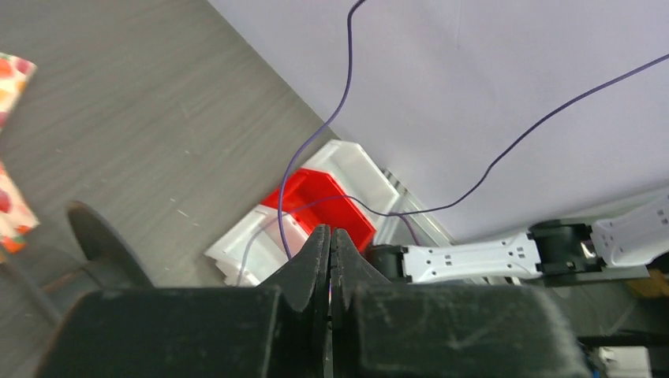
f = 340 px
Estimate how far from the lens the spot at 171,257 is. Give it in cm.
48.2 cm.

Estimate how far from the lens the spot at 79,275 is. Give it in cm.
31.3 cm.

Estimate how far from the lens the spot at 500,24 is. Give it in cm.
55.1 cm.

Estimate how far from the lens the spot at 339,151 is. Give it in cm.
72.1 cm.

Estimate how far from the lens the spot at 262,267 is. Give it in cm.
55.7 cm.

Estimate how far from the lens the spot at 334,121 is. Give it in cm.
79.5 cm.

